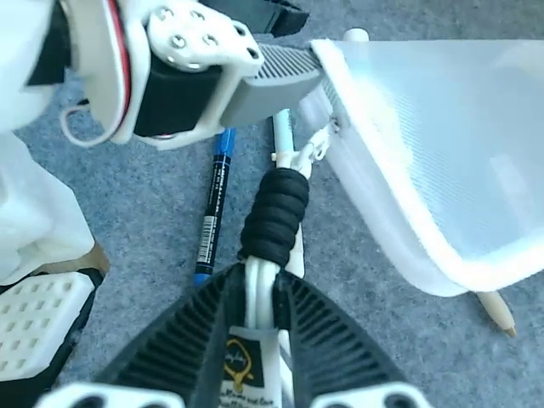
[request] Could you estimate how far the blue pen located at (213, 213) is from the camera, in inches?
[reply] 9.0 in
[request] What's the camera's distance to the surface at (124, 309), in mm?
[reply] 216 mm
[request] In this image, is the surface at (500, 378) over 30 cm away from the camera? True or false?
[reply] False
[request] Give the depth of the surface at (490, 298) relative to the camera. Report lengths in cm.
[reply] 21.7 cm
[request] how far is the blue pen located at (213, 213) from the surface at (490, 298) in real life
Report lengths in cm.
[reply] 16.6 cm
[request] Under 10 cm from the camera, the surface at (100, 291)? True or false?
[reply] False
